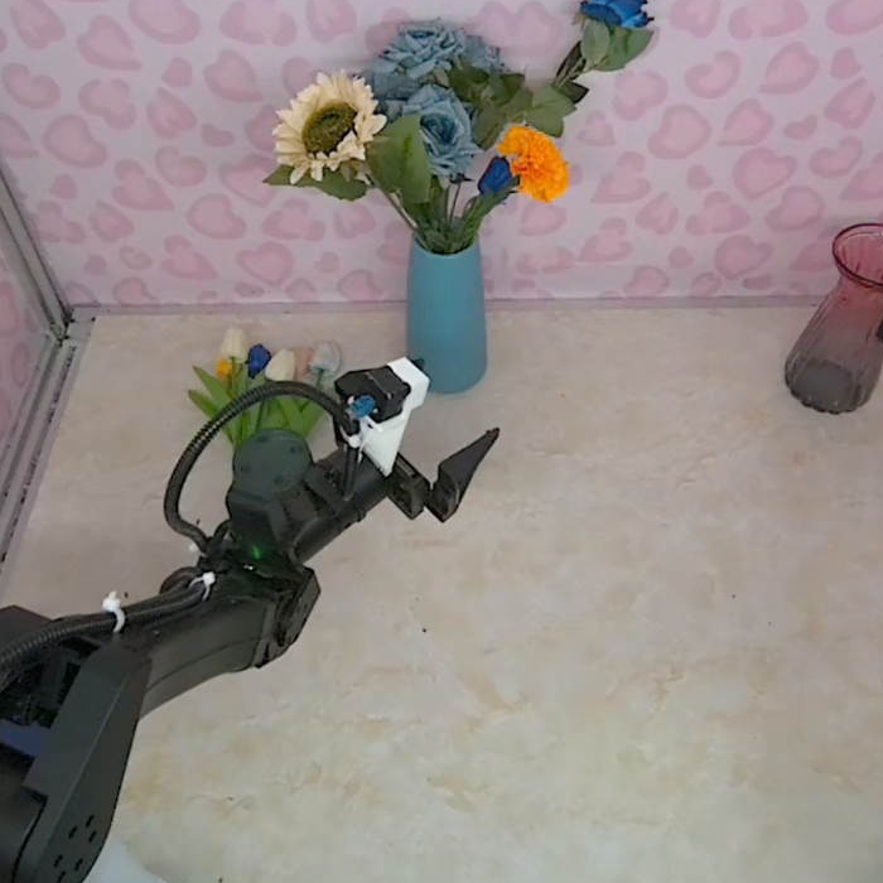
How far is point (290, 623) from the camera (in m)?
0.687
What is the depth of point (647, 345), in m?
1.202
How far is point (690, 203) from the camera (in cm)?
115.0
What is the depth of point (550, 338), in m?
1.203
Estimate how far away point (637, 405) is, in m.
1.132
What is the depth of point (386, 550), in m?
1.006
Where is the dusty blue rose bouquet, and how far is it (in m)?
(454, 122), 0.888 m
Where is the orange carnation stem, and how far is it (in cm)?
(540, 169), 86.9 cm
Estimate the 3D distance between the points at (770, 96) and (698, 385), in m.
0.339
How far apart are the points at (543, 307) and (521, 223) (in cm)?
13.3
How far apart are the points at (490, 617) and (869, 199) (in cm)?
68.4
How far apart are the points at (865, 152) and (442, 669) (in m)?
0.757
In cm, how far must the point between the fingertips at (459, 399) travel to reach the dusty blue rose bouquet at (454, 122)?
26.7
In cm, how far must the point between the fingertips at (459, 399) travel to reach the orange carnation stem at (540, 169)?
22.8
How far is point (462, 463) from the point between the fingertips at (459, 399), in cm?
8.3
